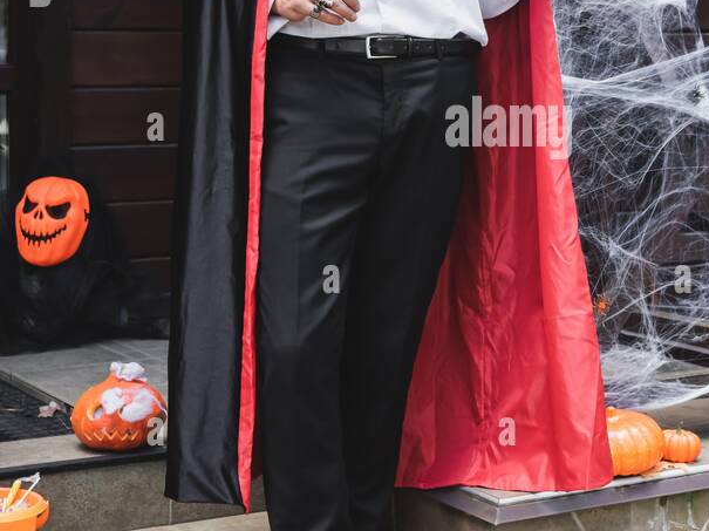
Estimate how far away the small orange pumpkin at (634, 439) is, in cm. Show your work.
Opposite edges: (634, 410), (634, 478)
Actual size ≈ 14.2 cm
Apparent size = 478 - 410 = 68 px
Focal length ≈ 1640 px
Distance = focal length * actual size / apparent size = 1640 * 14.2 / 68 = 342.5 cm
